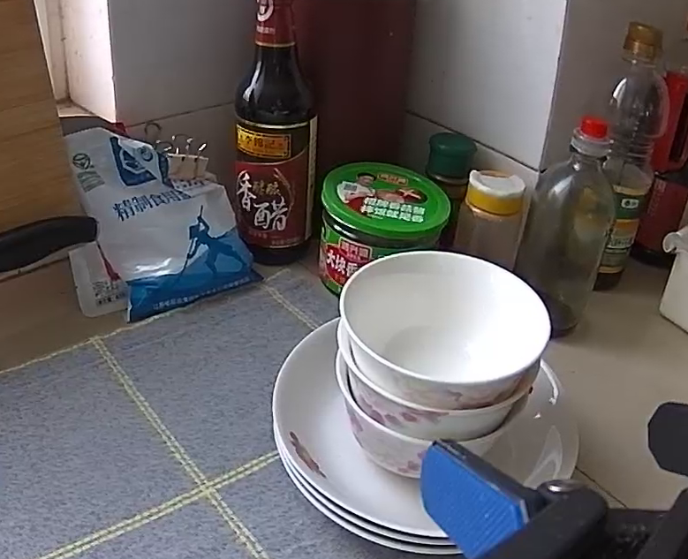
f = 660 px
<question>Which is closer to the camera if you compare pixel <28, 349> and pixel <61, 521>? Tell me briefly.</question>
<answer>Pixel <61, 521> is closest.</answer>
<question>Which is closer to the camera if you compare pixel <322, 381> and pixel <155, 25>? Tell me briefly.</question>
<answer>Pixel <322, 381> is closest.</answer>
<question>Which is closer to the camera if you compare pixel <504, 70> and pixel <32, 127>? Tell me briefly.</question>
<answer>Pixel <32, 127> is closest.</answer>
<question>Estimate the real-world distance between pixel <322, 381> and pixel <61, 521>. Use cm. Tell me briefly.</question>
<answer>17.6 cm or so.</answer>
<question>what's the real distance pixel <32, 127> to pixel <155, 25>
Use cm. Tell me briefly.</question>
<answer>Approximately 14.5 cm.</answer>
